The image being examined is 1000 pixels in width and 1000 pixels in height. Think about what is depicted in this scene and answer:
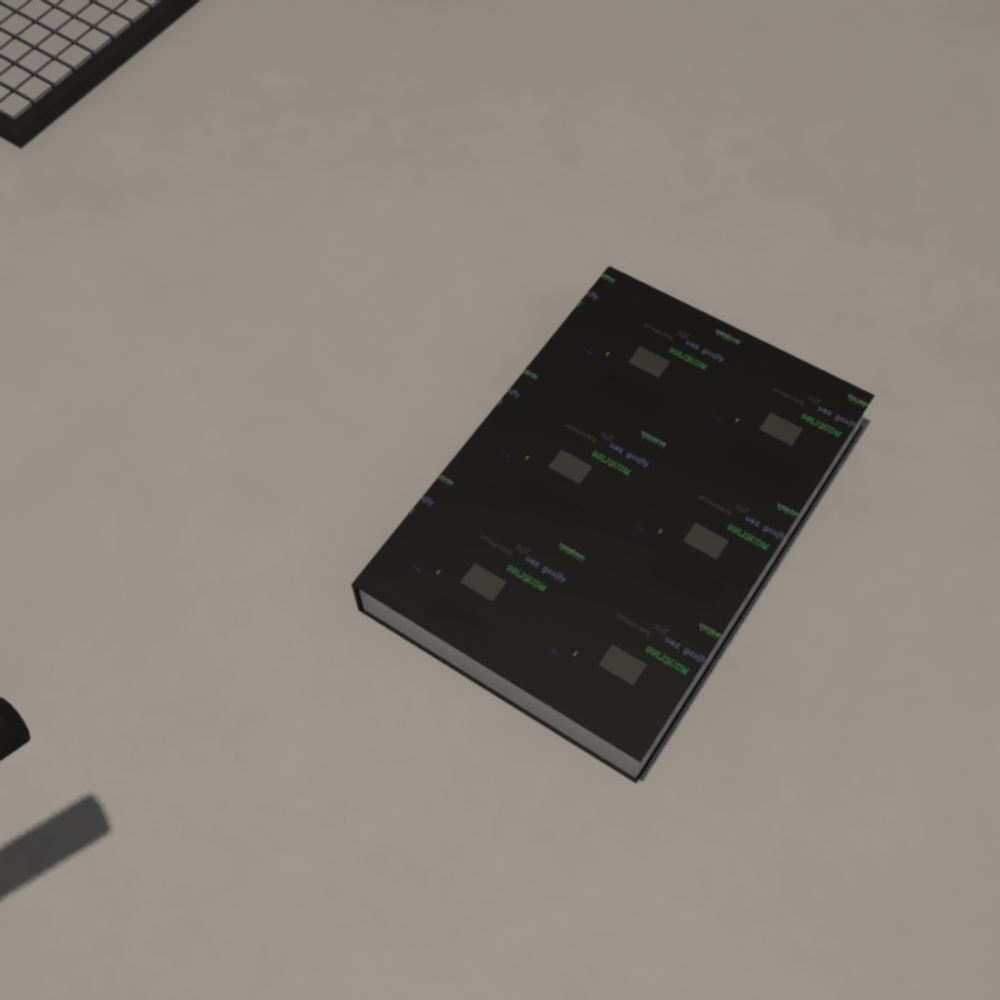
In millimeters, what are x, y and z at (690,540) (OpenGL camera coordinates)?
(98, -21, -667)

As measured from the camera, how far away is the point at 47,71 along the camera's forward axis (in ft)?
2.88

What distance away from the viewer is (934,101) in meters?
0.87

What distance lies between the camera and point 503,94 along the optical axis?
881mm

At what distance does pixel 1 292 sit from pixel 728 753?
0.52m

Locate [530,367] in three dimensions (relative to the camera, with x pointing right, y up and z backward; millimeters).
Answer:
(17, 74, -725)

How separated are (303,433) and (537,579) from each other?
0.577 ft

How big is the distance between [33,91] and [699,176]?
0.45m

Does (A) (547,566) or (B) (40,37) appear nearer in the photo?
(A) (547,566)

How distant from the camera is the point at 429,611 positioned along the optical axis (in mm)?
650

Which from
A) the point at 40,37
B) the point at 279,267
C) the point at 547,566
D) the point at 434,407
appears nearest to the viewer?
the point at 547,566

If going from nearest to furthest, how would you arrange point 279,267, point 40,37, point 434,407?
1. point 434,407
2. point 279,267
3. point 40,37

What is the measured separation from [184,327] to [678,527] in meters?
0.33

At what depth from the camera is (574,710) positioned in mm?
621

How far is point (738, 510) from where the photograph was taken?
0.68 meters

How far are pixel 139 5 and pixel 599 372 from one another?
1.490 ft

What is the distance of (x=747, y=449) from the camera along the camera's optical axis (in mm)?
694

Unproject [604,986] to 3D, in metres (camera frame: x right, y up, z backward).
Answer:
(0.047, -0.220, -0.587)

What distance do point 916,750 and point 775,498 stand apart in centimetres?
14.4

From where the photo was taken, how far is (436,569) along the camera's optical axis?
2.170 ft

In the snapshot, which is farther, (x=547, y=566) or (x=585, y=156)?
(x=585, y=156)

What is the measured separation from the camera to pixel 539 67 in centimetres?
89.3
